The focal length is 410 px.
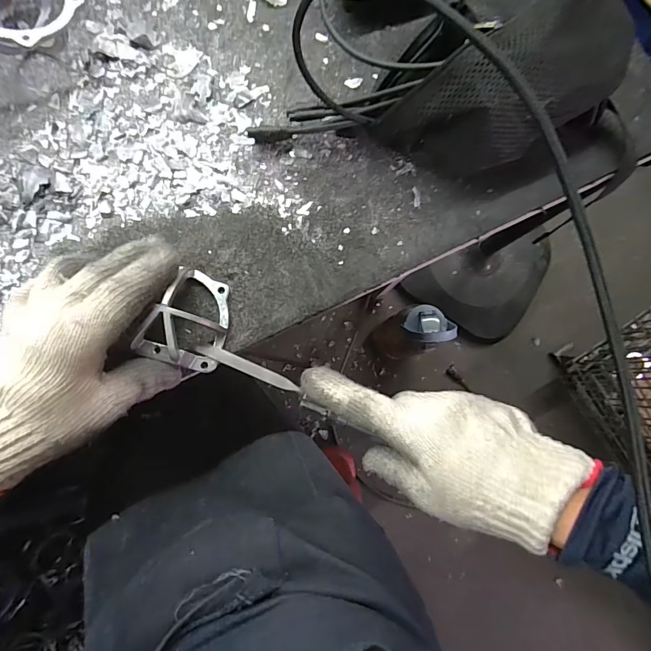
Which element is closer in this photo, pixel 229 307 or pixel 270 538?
pixel 229 307

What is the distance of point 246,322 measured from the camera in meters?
0.339

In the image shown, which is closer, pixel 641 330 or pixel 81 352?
pixel 81 352

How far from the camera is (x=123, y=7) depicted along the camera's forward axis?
37.0 centimetres

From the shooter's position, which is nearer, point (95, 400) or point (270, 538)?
point (95, 400)

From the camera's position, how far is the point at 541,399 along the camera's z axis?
122.8cm

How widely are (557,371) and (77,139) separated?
1.312 m

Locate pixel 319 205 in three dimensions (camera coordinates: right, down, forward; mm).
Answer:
(-5, -104, 361)

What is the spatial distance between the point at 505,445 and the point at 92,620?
422 mm

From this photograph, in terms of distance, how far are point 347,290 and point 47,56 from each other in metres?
0.327

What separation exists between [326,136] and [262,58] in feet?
0.306

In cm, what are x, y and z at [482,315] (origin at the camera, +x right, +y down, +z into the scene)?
(44.3, -2.6, 116.5)

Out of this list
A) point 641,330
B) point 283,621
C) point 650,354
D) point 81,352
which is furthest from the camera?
point 641,330

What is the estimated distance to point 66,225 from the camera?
335 millimetres

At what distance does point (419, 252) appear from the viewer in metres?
0.366

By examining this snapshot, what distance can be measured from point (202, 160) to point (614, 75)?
0.352 m

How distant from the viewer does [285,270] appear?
1.144 ft

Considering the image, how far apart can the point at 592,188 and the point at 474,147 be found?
0.159 meters

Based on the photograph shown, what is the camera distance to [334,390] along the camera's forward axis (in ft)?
0.975

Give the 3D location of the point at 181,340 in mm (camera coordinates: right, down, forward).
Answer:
(-117, 12, 329)

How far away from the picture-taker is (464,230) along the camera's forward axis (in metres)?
0.374

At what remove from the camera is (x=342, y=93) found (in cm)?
38.0

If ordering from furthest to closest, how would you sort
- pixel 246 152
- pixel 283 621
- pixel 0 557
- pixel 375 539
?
pixel 0 557 > pixel 375 539 > pixel 246 152 > pixel 283 621
